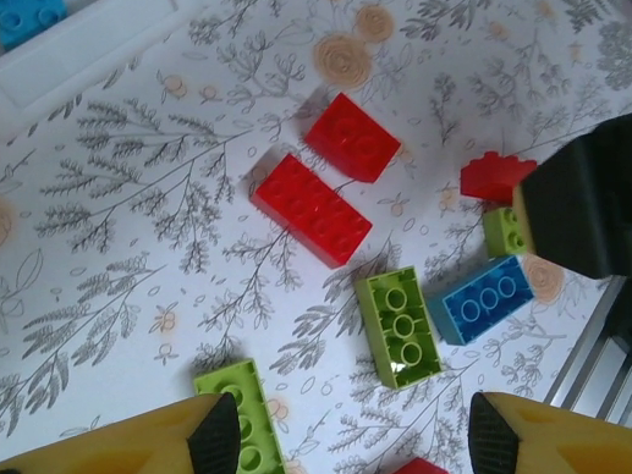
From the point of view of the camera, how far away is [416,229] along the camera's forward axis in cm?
30.4

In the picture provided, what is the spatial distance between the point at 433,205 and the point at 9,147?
24.0cm

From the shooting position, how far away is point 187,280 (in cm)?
25.7

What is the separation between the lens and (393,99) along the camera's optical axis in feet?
1.038

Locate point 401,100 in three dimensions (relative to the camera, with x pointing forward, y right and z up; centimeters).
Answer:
(31.8, 5.8, 9.2)

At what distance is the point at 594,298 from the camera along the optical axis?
34.1cm

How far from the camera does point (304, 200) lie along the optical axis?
0.264 m

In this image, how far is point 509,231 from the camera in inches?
12.02

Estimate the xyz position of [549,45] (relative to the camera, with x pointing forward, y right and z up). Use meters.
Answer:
(0.371, 0.188, 0.154)

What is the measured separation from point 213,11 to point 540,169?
0.209 m

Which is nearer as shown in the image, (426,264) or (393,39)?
(426,264)

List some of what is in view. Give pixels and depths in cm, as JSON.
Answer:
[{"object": "lime brick", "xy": [397, 328], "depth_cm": 27.6}]

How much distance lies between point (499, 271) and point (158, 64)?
242 mm

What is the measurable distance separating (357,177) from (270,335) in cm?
10.5

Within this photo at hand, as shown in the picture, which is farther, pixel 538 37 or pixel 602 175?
pixel 538 37

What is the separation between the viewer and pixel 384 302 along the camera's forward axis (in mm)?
267

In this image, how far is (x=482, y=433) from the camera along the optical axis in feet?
0.275

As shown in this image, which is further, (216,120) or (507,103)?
(507,103)
